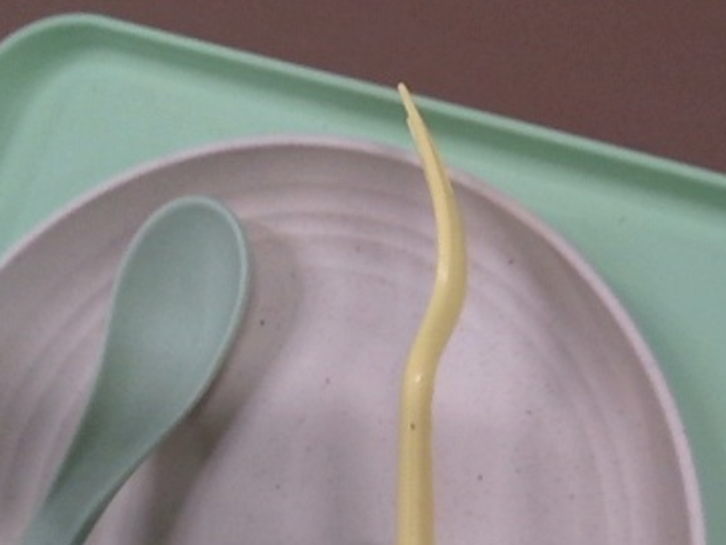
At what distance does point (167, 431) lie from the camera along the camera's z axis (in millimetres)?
191

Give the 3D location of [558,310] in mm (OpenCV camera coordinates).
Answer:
(47, 9, 183)

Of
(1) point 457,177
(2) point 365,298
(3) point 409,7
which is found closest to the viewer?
(1) point 457,177

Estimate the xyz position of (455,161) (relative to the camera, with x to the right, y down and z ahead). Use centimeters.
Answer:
(2.5, -3.0, 21.2)

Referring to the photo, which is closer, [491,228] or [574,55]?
[491,228]

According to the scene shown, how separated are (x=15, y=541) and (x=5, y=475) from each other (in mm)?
17

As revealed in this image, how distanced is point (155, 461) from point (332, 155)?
0.09 meters

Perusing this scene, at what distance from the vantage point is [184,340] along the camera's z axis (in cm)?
20.0

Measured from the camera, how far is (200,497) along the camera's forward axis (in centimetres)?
20.3

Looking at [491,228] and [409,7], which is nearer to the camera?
[491,228]

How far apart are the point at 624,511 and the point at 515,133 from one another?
0.10m

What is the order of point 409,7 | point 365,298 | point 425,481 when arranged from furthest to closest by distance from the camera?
point 409,7 → point 365,298 → point 425,481

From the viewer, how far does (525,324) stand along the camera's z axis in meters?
0.19

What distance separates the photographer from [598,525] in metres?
0.17

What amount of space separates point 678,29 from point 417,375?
12.7 cm

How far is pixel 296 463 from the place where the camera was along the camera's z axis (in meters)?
0.20

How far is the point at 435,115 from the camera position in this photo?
21.2cm

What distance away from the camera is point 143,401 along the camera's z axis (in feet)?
0.65

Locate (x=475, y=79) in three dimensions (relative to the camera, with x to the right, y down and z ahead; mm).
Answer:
(32, -54, 221)

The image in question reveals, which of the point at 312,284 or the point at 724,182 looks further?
the point at 312,284

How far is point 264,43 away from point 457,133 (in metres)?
0.07

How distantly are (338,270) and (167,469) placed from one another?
0.07m

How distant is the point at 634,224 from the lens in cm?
19.5
